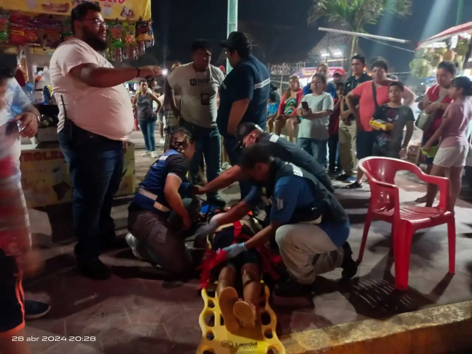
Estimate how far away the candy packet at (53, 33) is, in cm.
498.8
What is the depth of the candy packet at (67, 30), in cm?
505.1
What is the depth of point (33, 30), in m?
4.938
